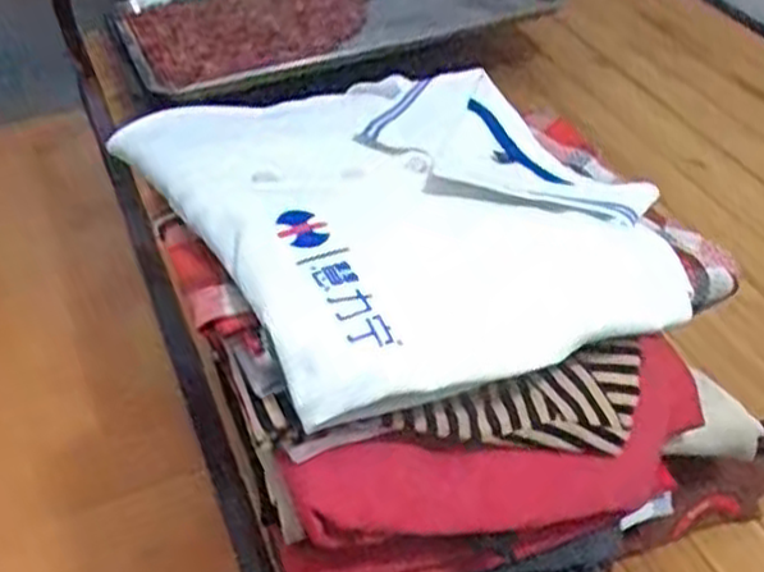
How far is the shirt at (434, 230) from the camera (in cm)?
50.3
